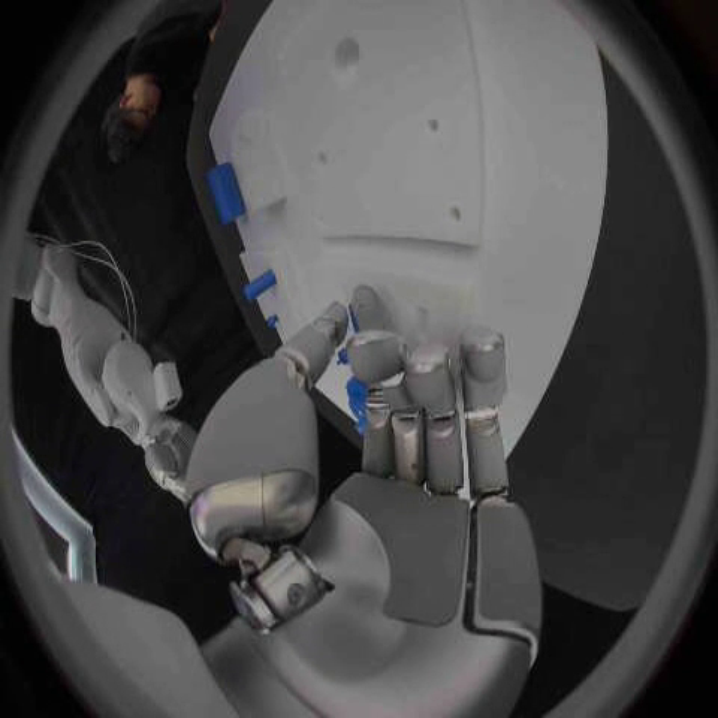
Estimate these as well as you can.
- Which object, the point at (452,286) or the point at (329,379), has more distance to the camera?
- The point at (329,379)
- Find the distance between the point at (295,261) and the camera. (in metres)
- 0.187 m
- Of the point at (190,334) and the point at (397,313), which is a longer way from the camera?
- The point at (190,334)
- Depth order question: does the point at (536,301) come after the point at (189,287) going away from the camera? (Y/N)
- N
